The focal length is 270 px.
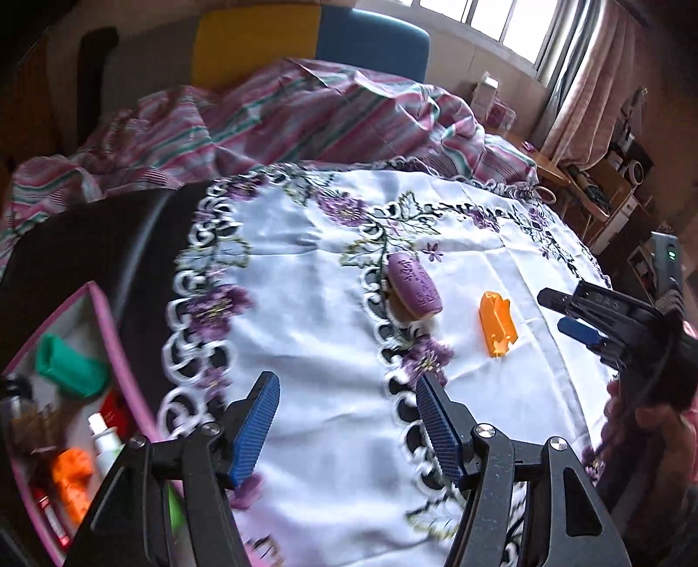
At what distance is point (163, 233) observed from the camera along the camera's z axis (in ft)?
0.832

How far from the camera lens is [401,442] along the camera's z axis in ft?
0.596

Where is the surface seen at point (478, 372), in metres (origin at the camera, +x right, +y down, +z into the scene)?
(0.126, 0.065, 0.230)

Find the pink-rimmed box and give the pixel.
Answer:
(107, 323)

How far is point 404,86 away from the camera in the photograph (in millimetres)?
568

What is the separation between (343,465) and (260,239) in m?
0.228

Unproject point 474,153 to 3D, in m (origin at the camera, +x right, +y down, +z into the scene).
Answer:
(0.255, -0.302, 0.426)

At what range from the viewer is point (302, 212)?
302 mm

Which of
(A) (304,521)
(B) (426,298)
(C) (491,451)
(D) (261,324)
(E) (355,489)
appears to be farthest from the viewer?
(B) (426,298)

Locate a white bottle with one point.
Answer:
(105, 438)

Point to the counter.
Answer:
(79, 244)

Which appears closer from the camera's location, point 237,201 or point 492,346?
point 492,346

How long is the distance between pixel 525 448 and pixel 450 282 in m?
0.243

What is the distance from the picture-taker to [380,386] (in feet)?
0.675

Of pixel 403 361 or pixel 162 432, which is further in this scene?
pixel 403 361

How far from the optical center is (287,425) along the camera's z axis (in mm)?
175

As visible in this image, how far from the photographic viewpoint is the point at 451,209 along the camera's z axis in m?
0.368

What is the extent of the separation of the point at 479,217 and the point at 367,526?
42.8cm

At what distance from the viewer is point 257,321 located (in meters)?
0.216

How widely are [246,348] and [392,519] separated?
6.77 inches
